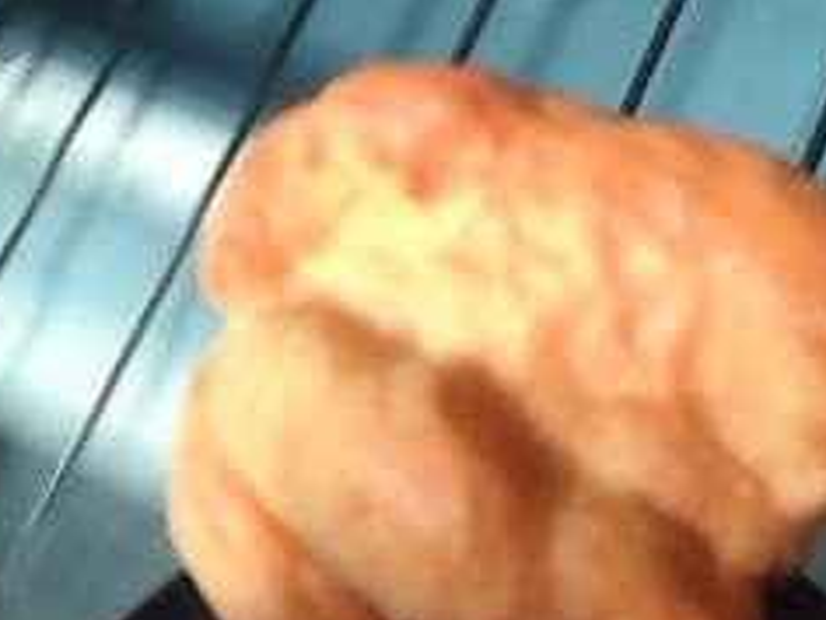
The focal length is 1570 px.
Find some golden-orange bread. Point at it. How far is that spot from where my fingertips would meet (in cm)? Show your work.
Where the fingertips would meet: pixel (491, 591), depth ≈ 12.3 cm
Golden-orange bread: pixel (705, 324), depth ≈ 11.5 cm
Ahead = object depth - fingertip depth = 11.5 - 12.3 = -0.8 cm
Right of the fingertips ≈ 1.6 cm
Down from the fingertips ≈ -2.1 cm
Total distance = √(ahead² + right² + down²) = √((-0.8)² + 1.6² + (-2.1)²) = 2.8 cm
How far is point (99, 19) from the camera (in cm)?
27.3
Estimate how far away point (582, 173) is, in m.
0.119
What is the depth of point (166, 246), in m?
0.286
